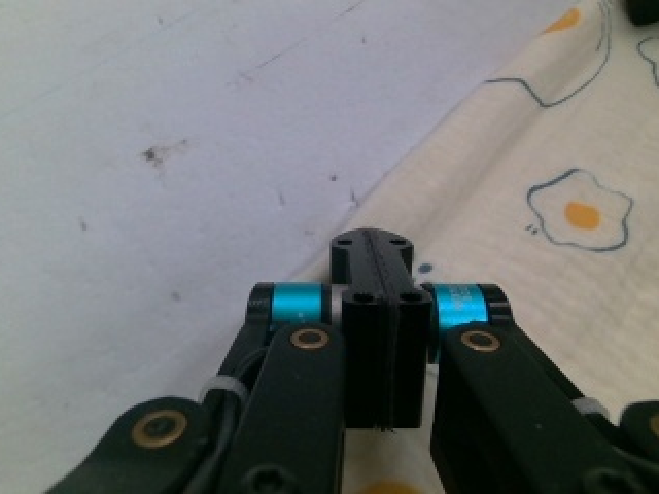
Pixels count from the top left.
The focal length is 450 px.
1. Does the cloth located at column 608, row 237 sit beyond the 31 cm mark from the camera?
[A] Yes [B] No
B
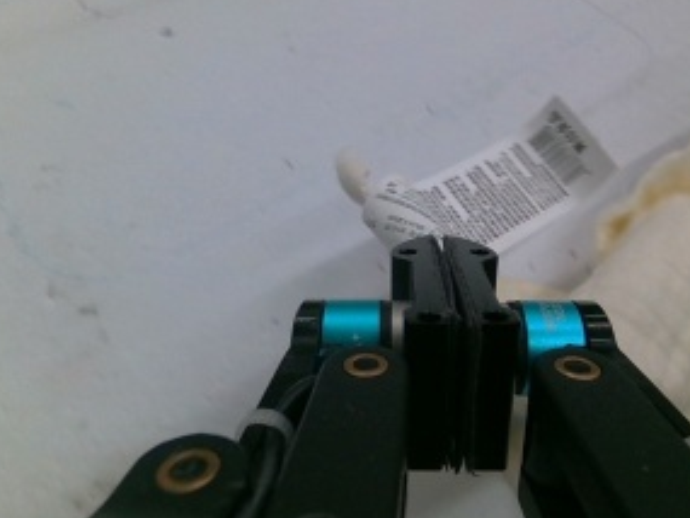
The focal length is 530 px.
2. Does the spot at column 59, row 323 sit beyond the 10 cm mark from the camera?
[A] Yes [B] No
A
